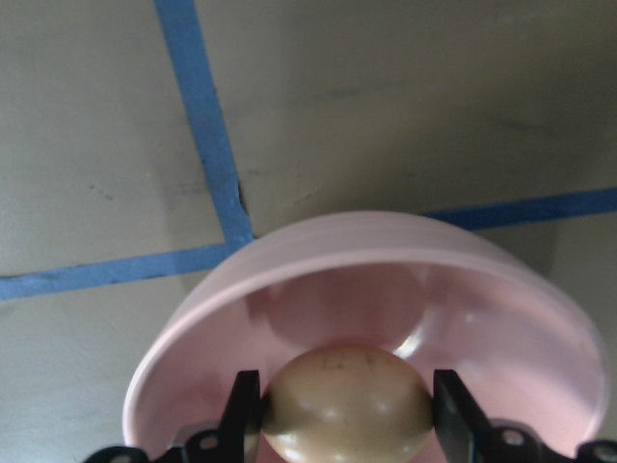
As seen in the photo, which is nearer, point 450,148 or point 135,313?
point 450,148

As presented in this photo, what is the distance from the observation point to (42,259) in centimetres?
15.5

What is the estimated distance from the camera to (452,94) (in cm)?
13.1

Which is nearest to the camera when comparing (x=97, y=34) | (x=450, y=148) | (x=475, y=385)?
(x=97, y=34)

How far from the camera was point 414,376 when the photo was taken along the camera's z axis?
0.142 metres

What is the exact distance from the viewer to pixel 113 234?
0.491 ft

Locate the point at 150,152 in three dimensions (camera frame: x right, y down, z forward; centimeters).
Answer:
(-4.9, -2.4, 13.6)

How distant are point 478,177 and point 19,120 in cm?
14.1

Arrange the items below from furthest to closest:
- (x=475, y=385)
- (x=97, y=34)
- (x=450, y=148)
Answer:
(x=475, y=385)
(x=450, y=148)
(x=97, y=34)

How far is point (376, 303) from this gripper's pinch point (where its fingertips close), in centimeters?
3.4

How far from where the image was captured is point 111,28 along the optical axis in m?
0.118

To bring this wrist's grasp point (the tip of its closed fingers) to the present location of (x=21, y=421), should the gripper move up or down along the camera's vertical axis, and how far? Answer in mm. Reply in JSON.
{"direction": "down", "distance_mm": 28}

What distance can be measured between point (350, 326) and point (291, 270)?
0.082m

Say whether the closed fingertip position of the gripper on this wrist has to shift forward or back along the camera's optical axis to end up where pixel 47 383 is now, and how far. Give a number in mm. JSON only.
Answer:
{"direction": "forward", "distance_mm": 27}

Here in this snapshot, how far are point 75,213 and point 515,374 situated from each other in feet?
0.503

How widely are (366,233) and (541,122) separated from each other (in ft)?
0.251

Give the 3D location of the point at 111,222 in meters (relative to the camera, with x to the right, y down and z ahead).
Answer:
(-0.067, -0.003, 0.147)

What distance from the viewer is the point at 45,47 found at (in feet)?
0.391

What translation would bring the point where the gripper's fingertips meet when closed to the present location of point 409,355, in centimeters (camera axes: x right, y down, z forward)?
(2.6, -1.0, 1.3)

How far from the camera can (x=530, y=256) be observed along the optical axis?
0.164 meters

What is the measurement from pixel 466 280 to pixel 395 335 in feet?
0.130

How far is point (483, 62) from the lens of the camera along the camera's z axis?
0.415 feet

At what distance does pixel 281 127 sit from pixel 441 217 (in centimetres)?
6.3

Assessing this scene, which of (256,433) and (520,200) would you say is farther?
(520,200)

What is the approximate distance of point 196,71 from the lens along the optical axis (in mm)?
124

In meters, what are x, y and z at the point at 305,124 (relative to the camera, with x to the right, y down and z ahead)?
(-0.002, -0.032, 0.133)

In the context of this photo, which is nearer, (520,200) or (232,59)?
(232,59)
